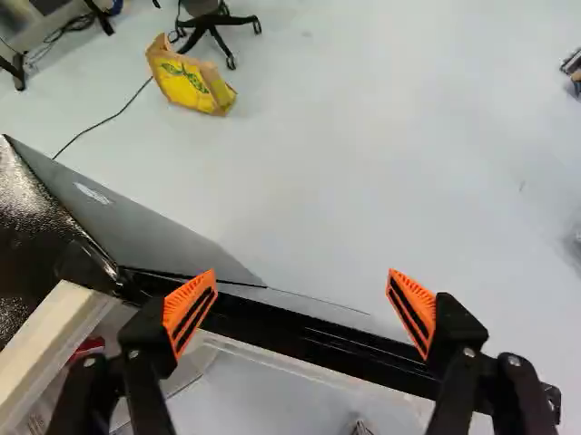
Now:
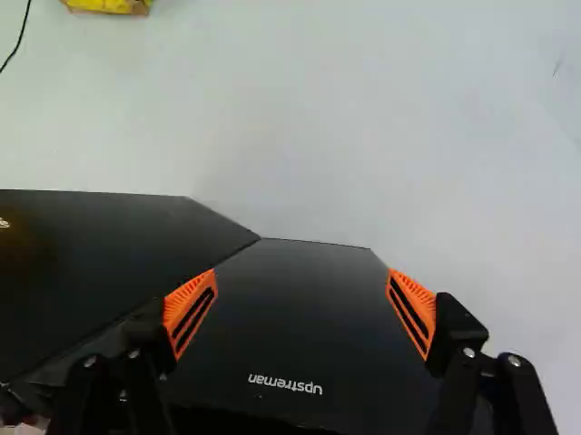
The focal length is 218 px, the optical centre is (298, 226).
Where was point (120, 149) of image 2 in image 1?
[171, 196]
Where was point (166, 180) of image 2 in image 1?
[200, 226]
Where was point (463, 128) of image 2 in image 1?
[451, 220]
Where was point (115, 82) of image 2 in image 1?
[186, 152]
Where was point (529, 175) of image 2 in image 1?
[514, 265]
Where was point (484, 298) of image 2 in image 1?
hidden
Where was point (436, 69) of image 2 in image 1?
[426, 177]
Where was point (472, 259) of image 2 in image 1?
hidden
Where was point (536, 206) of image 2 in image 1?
[526, 294]
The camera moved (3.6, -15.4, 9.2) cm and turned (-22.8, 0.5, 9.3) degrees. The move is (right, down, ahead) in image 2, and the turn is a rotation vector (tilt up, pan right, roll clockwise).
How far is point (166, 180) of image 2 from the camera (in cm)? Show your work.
Match in image 1: (200, 226)
Lens distortion: small
With the camera's turn undone = (200, 226) rotated by (22.8, -0.5, -9.3) degrees = (185, 153)
Disparity in y = 153 - 180 = -27 px
Pixels from centre = 153 - 226 = -73 px
Depth = (focal length * move down - pixels from centre * move ahead) / disparity = (218 * (-15.4) - (-73) * 9.2) / (-27) = (-3357.2 - (-671.6)) / (-27) = -2685.6 / (-27) = 99.5 cm
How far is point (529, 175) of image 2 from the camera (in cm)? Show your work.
Match in image 1: (514, 265)
Lens distortion: too large to triangulate
Estimated depth ≈ 81.2 cm
